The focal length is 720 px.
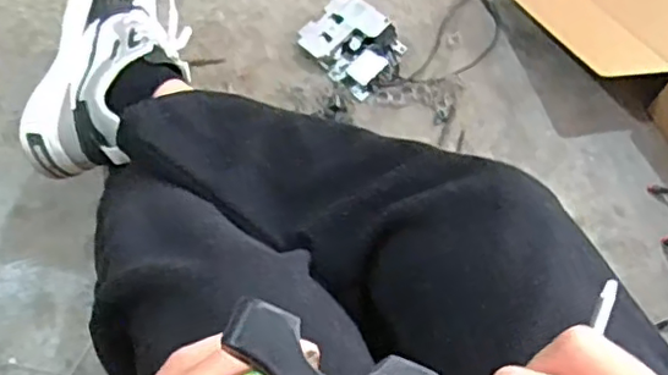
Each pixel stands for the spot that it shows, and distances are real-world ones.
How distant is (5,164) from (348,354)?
66.5 cm

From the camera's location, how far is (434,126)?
871 millimetres

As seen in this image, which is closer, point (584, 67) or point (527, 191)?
point (527, 191)

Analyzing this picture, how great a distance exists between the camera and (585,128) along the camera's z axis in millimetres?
885

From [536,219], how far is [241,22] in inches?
24.95

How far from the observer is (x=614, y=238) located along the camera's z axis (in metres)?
0.83

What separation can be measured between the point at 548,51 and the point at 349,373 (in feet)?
2.17

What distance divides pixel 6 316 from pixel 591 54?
74.2 cm

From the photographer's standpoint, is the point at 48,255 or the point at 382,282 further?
the point at 48,255

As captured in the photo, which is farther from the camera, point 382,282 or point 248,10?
point 248,10

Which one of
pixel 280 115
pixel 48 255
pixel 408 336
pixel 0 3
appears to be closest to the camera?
pixel 408 336

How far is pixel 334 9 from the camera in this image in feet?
2.93

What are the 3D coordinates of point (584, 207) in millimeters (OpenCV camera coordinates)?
(299, 24, 854)

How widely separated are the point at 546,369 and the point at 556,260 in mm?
215

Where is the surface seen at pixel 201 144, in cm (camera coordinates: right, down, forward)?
(-10.6, -3.4, 57.2)

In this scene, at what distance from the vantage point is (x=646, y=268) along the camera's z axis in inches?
32.23

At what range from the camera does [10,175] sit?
0.86 m

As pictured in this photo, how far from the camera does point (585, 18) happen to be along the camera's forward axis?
88.5 cm

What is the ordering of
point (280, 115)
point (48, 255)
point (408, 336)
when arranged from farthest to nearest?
point (48, 255)
point (280, 115)
point (408, 336)

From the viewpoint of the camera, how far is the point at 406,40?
0.91 metres

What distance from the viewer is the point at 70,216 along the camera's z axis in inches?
32.97

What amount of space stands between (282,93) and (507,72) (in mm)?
285

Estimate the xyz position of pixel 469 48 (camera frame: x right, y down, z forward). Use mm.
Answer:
(172, -177, 915)
